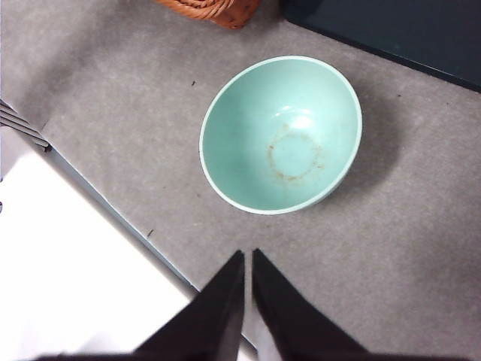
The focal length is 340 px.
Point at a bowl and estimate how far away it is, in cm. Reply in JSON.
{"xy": [282, 134], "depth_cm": 29.1}
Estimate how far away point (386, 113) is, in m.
0.27
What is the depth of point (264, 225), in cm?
28.4
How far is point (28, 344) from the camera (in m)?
0.34
